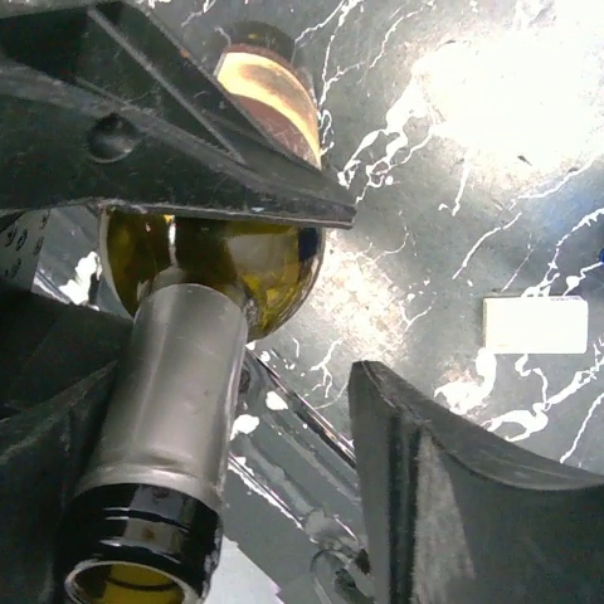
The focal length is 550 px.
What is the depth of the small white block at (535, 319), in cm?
33.0
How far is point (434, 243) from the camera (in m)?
0.333
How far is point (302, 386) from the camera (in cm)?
37.9
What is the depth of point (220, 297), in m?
0.136
